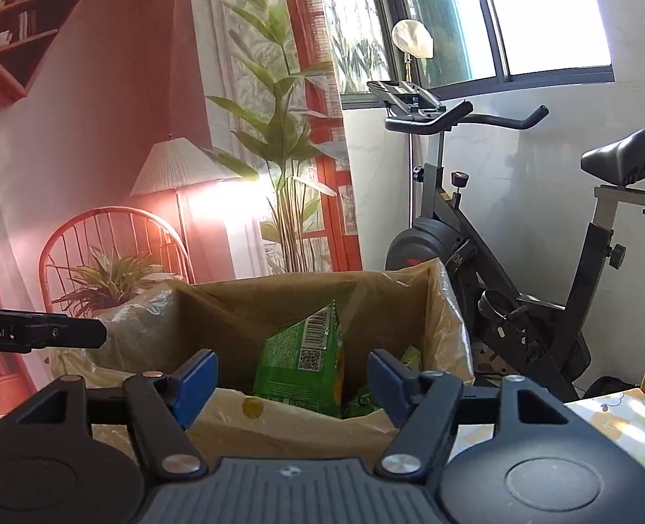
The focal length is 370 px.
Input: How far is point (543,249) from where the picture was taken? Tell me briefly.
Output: 43.3 inches, roughly.
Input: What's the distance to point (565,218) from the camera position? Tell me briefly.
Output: Roughly 39.0 inches from the viewpoint.
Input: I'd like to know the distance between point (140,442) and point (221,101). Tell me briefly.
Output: ~37.0 inches
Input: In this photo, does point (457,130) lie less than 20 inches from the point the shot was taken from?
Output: nope
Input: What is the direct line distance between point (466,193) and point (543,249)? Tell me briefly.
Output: Somewhere around 15.4 inches.
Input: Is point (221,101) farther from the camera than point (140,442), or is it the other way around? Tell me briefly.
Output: That's point (221,101).
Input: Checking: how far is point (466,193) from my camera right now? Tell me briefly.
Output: 53.9 inches.
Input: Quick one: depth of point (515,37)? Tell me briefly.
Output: Roughly 42.1 inches.
